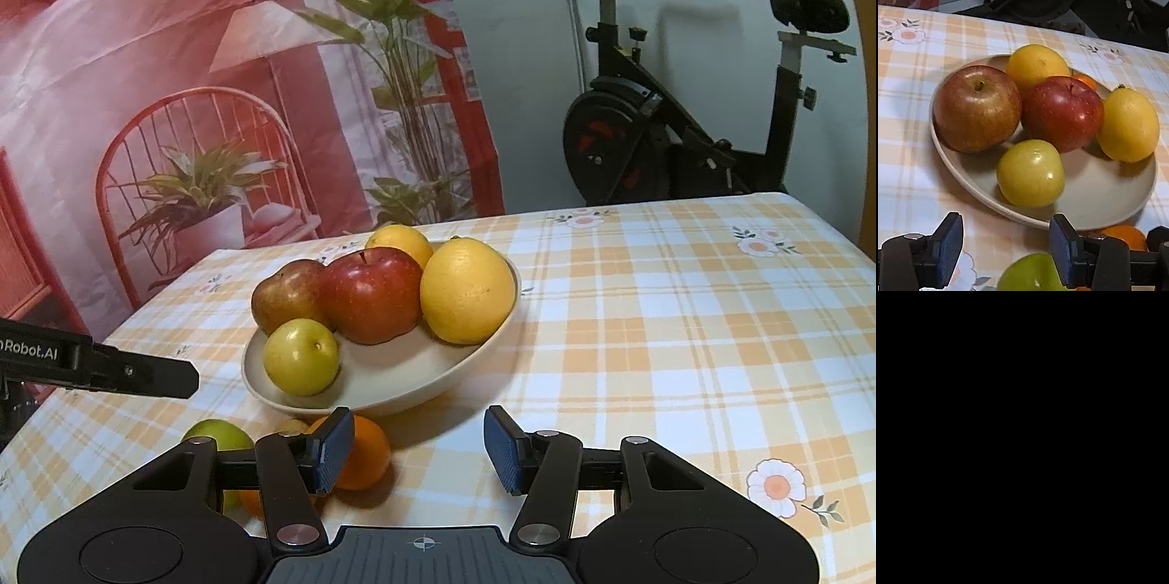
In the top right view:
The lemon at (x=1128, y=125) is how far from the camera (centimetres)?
Looks like 27.3 centimetres.
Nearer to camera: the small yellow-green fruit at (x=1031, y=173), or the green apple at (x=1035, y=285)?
Should be the green apple.
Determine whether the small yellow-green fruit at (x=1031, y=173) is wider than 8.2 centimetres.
Nope
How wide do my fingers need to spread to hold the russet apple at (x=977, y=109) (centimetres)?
Close to 6.4 centimetres.
